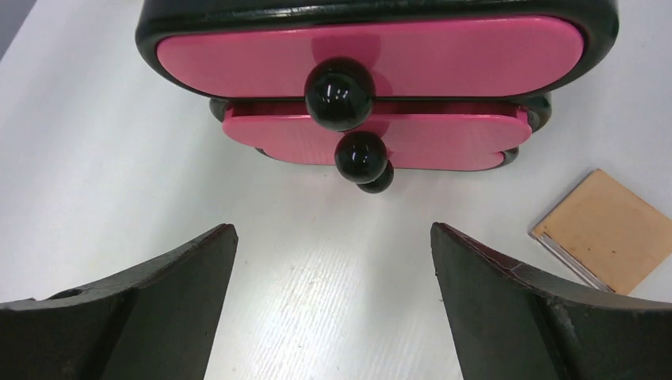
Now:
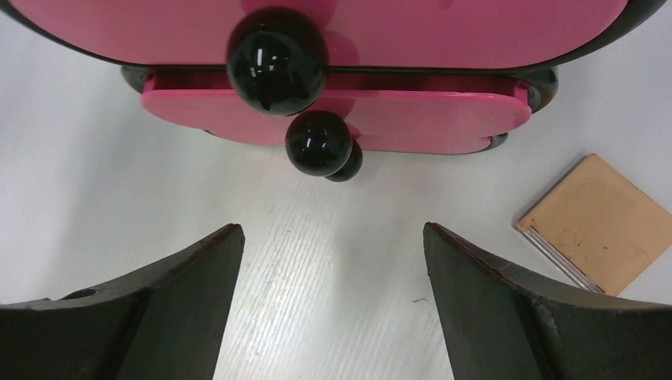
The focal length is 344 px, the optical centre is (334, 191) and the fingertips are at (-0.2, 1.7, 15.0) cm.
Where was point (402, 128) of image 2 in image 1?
[427, 146]
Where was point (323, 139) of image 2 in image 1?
[365, 153]
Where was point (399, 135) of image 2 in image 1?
[426, 152]
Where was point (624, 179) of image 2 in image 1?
[627, 190]
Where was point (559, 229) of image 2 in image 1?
[570, 236]
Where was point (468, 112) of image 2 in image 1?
[481, 131]
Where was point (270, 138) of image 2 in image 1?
[318, 157]
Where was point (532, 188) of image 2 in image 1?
[545, 199]
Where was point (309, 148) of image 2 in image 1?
[354, 160]
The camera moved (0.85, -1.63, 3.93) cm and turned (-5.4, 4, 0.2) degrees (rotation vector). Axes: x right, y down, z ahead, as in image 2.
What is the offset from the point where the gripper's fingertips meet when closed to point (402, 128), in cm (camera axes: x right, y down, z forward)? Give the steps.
Match in image 1: (427, 146)
Lens distortion: small
With the camera's turn undone = (427, 146) rotated by (5.4, -4, -0.2) degrees = (403, 113)
Shift in y = 113 - 128 = -15 px
Pixels from centre = 113 - 191 = -78 px
Depth = (focal length × move down - pixels from centre × move ahead) / shift = (344 × (-1.63) - (-78) × 3.93) / (-15) = (-560.72 - (-306.54)) / (-15) = -254.18 / (-15) = 16.9 cm
Right of the camera = (x - centre x) × depth / focal length = (402 - 334) × 16.9 / 344 = 3.3 cm
Down from the camera = (y - centre y) × depth / focal length = (128 - 191) × 16.9 / 344 = -3.1 cm
From the fingertips = (right, down, depth) - fingertips = (3.3, -3.1, 16.9) - (-0.2, 1.7, 15.0) = (3.5, -4.8, 1.9) cm
Is that point where the fingertips would close? no
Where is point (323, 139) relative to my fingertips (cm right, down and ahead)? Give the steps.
Match in image 1: (365, 153)
Lens distortion: small
With the camera's turn undone = (365, 153) rotated by (5.4, -4, -0.2) degrees = (341, 120)
Shift in y = 120 - 139 = -19 px
Pixels from centre = 120 - 191 = -71 px
Depth = (focal length × move down - pixels from centre × move ahead) / shift = (344 × (-1.63) - (-71) × 3.93) / (-19) = (-560.72 - (-279.03)) / (-19) = -281.69 / (-19) = 14.8 cm
Right of the camera = (x - centre x) × depth / focal length = (323 - 334) × 14.8 / 344 = -0.5 cm
Down from the camera = (y - centre y) × depth / focal length = (139 - 191) × 14.8 / 344 = -2.2 cm
From the fingertips = (right, down, depth) - fingertips = (-0.5, -2.2, 14.8) - (-0.2, 1.7, 15.0) = (-0.3, -3.9, -0.2) cm
Is that point where the fingertips would close? no
